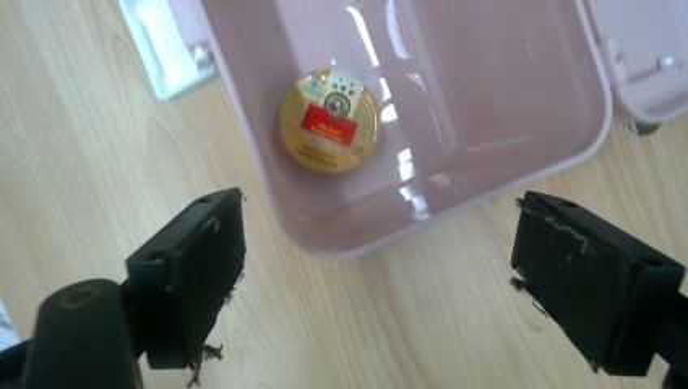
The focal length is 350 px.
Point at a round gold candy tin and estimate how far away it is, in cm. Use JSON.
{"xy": [328, 109], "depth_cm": 22.9}
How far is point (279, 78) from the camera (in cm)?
25.4
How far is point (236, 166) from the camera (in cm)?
25.1
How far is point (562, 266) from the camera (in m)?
0.079
